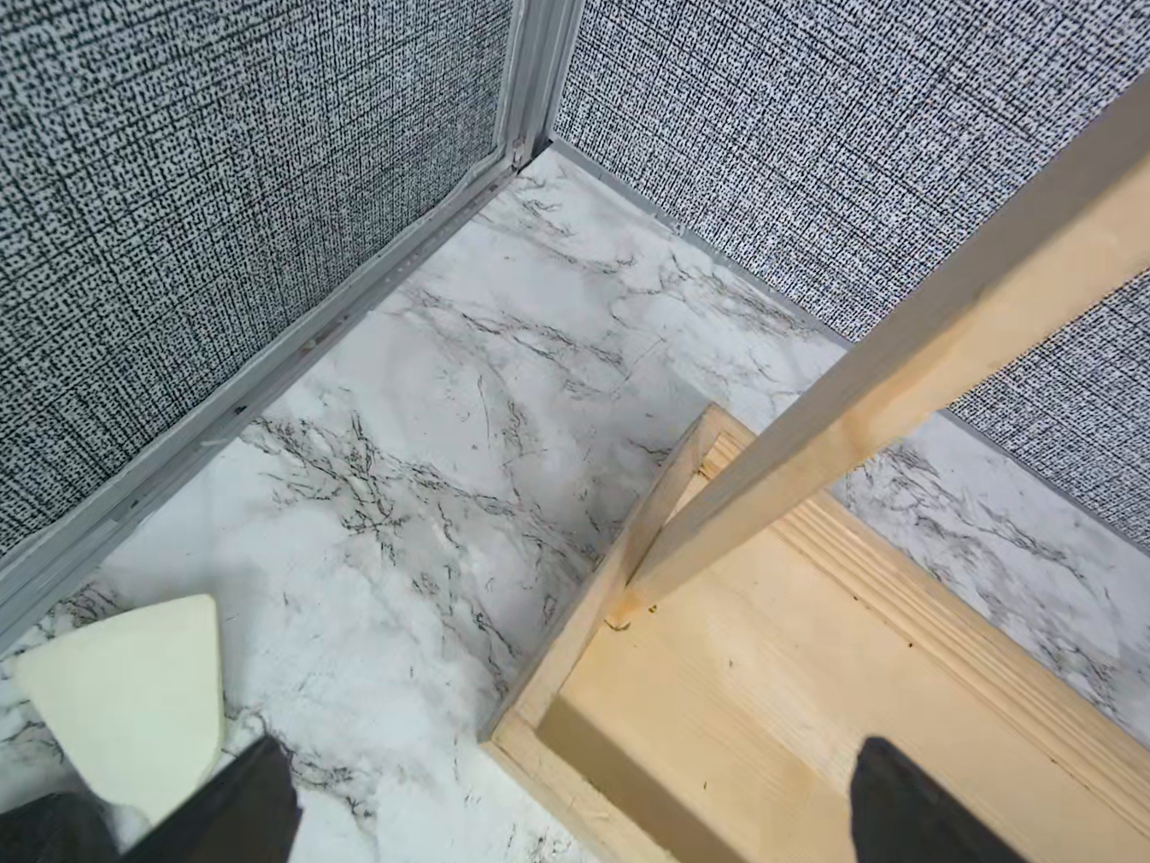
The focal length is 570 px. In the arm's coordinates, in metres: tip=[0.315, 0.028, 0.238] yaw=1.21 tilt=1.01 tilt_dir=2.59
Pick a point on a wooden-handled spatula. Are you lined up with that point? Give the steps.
Wooden-handled spatula: at (131, 689)
Spot straight below the gripper: (431, 776)
Error right in the image ~ -0.133 m
Error up in the image ~ 0.031 m
Image right, in the arm's axes = (cos(yaw), sin(yaw)) = (cos(1.21), sin(1.21)) = (0.353, 0.936)
Image up, in the arm's axes = (-sin(yaw), cos(yaw)) = (-0.936, 0.353)
Move = error right * image right + error up * image up = -0.133 * (0.353, 0.936) + 0.031 * (-0.936, 0.353) = (-0.076, -0.114) m
Target = tip + move = (0.315, 0.028) + (-0.076, -0.114) = (0.239, -0.086) m
Distance to move = sqrt((-0.076)**2 + (-0.114)**2) = 0.137 m
Lined up (within 0.02 m)? 0.137 >= 0.02, so no
